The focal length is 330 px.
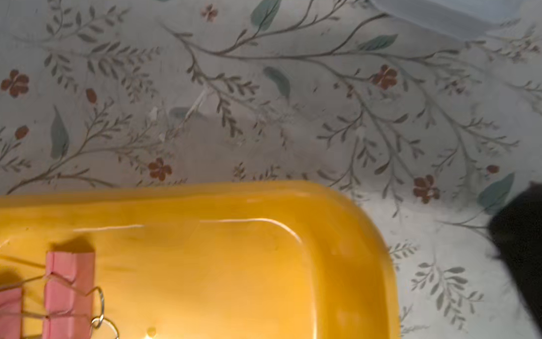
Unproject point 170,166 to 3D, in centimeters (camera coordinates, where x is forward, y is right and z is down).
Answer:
(20.8, -6.6, -0.2)

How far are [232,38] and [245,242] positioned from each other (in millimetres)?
126

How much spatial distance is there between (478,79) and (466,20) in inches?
1.72

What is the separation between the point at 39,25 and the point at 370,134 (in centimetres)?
22.7

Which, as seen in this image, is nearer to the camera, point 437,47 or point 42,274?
point 42,274

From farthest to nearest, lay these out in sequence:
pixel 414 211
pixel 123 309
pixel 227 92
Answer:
pixel 414 211 > pixel 227 92 > pixel 123 309

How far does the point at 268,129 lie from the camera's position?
22.8 centimetres

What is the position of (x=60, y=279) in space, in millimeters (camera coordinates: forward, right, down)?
(165, -120, 59)

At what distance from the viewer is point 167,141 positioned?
0.21 metres

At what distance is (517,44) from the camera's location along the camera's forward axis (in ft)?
0.92

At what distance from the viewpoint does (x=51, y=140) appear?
18.9 centimetres

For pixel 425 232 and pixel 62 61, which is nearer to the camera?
pixel 62 61

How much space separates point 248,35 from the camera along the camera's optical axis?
230 mm

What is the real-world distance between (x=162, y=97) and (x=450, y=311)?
0.23m

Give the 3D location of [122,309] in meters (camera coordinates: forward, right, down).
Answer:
(0.188, -0.093, 0.082)

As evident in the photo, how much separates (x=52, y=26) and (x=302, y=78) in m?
0.17

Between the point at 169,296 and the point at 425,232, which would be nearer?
the point at 169,296

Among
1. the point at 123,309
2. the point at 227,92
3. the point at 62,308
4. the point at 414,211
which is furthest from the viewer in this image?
the point at 414,211

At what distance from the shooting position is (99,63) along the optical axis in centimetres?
20.2

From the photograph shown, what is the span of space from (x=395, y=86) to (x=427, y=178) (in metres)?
0.06

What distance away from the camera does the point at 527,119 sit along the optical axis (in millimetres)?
277

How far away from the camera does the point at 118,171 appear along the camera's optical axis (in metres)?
0.20

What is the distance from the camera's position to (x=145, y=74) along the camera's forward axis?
21.0cm
